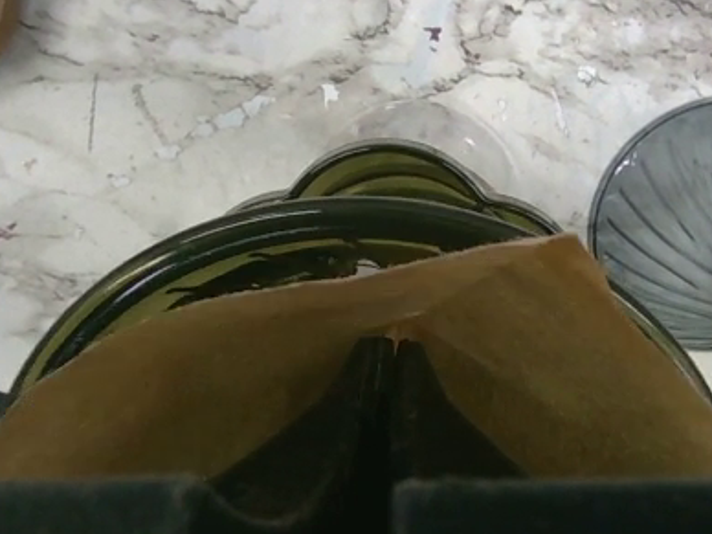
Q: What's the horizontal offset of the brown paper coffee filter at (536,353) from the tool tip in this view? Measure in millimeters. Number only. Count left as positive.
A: -25
